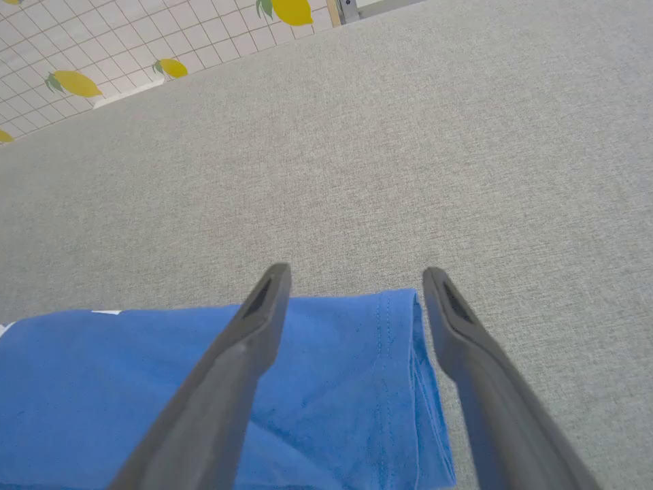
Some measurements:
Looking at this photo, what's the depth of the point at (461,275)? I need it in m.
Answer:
Somewhere near 0.185 m.
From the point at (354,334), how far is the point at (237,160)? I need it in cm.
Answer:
~18.2 cm
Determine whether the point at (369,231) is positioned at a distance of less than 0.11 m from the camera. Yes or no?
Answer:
no
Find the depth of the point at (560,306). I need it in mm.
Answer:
It's 167 mm away.
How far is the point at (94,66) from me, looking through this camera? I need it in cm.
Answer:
That's 85.6 cm.
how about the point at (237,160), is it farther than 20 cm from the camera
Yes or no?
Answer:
yes
